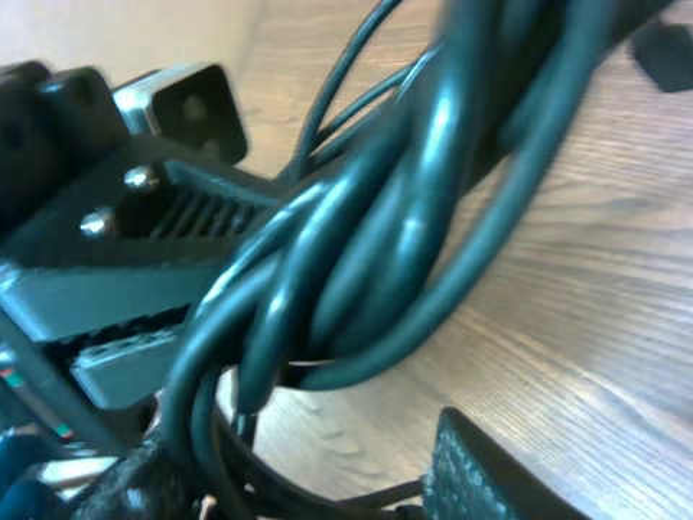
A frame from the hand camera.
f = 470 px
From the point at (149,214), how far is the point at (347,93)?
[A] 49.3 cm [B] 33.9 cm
A

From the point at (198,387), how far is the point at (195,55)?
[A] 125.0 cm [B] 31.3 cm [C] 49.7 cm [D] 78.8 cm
D

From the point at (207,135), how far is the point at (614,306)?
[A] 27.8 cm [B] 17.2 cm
A

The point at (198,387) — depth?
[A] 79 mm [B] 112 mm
A

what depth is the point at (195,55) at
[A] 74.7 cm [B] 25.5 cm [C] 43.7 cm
A

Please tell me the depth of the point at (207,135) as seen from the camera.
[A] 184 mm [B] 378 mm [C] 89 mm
A

